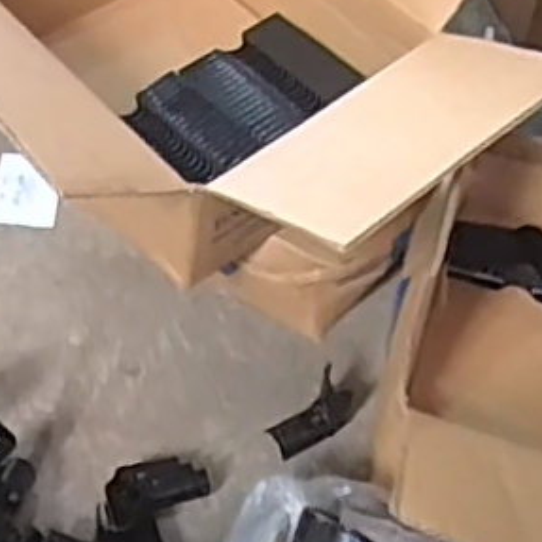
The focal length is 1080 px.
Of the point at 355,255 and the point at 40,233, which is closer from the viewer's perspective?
the point at 355,255

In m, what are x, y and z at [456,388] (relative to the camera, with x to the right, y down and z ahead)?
(0.153, 0.097, 0.929)

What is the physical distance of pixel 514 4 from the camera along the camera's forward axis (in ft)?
4.103

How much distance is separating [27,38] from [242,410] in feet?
1.201

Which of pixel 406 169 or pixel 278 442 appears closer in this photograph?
pixel 406 169

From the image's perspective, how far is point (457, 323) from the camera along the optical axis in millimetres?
964

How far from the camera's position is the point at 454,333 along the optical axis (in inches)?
37.58

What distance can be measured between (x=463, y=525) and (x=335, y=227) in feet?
0.661

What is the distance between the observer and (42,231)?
105.0 cm

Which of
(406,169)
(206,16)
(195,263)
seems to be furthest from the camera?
(206,16)

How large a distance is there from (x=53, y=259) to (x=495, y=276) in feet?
1.351

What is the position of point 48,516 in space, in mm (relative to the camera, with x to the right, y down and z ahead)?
(-178, 195, 864)

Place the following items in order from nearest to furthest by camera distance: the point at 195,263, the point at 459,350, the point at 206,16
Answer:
the point at 195,263
the point at 459,350
the point at 206,16

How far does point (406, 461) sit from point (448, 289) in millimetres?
295

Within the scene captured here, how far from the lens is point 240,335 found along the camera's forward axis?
995 millimetres

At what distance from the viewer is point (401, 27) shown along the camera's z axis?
0.919m

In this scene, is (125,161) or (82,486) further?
(82,486)

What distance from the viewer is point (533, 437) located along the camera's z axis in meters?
0.918

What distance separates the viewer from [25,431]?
912mm

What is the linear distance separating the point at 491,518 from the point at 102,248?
1.576 ft

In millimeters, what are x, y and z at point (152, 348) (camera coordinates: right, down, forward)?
(-107, 70, 975)

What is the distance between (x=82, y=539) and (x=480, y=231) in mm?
447

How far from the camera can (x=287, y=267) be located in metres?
0.938
